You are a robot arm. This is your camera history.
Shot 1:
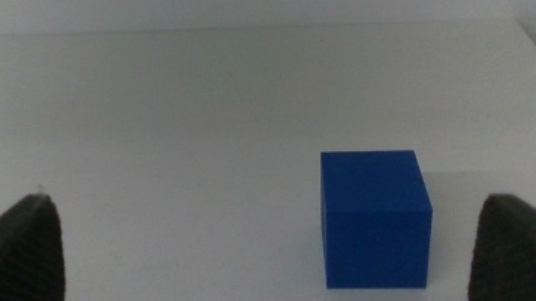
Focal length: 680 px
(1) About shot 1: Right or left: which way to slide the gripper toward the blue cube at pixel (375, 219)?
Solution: right
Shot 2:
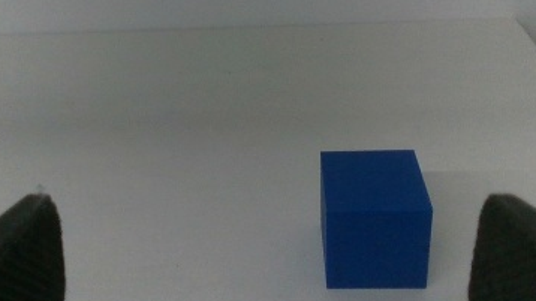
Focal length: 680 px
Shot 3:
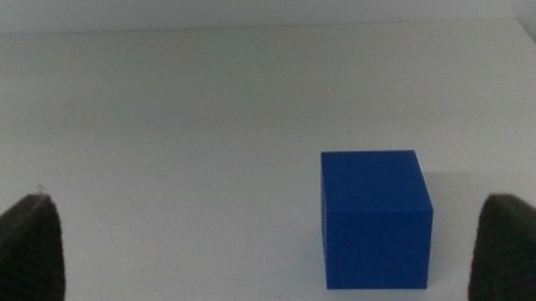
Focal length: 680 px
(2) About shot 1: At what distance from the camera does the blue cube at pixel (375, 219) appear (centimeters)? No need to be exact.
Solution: 32
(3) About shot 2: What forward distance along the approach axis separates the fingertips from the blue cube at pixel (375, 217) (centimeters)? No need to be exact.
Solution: 17
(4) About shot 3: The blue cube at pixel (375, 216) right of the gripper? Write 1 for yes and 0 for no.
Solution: 1
